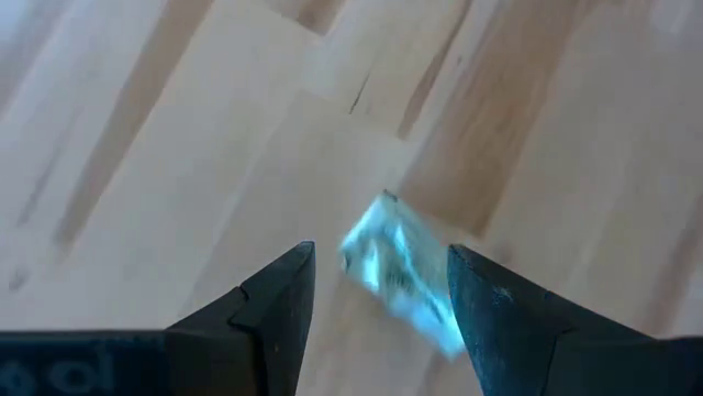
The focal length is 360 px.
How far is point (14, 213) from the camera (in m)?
0.123
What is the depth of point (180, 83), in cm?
13.3
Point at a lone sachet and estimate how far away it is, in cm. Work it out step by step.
Position in the image: (401, 273)
Opposite edges: (388, 309), (445, 247)
Span in the image = sqrt((445 - 388)^2 + (309 - 247)^2) = 84 px
Physical span ≈ 3.2 cm
Distance from the camera = focal length * physical span / span in the image = 360 * 3.2 / 84 = 13.7 cm
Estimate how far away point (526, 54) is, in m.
0.149
